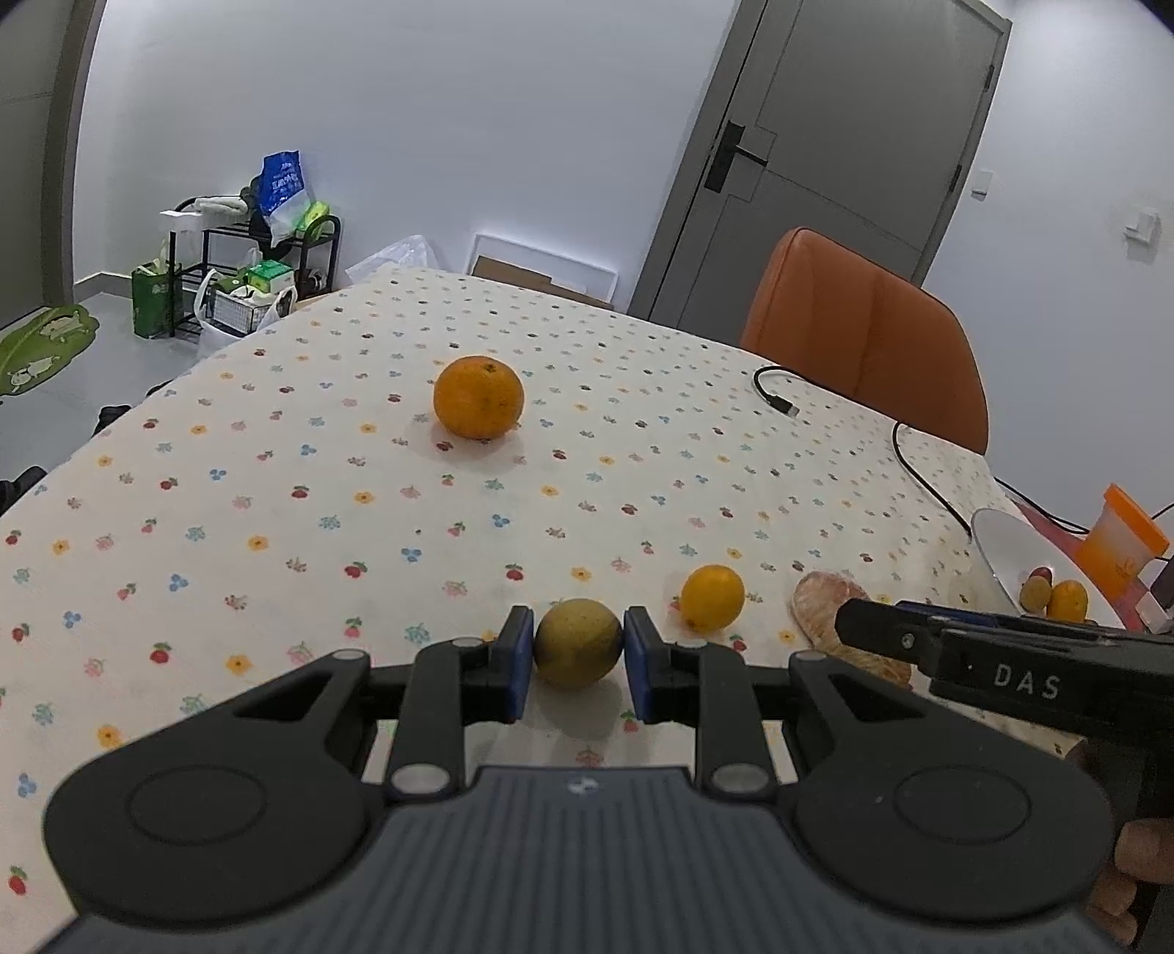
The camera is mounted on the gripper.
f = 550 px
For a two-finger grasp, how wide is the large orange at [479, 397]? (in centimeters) around 4.3cm
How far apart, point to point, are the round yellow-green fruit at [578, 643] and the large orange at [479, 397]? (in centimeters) around 13.8cm
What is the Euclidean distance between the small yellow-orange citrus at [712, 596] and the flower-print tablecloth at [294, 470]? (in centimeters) around 17.0cm
